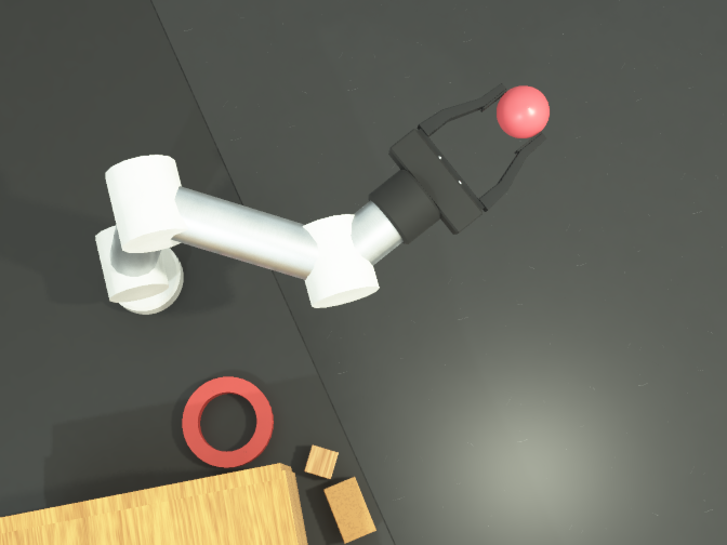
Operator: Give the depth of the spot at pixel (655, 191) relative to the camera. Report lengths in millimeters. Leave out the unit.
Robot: 2218
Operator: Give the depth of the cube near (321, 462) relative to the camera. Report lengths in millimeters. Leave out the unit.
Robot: 1281
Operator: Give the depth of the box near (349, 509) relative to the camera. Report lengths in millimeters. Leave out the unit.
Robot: 1266
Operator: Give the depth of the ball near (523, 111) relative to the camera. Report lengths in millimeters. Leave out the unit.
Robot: 1076
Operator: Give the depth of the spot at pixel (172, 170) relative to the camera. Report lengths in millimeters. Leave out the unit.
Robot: 1048
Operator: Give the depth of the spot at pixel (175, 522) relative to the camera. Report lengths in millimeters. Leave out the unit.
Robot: 1048
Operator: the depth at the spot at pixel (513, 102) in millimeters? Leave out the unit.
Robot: 1080
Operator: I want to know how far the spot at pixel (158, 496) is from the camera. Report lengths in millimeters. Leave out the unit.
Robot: 1052
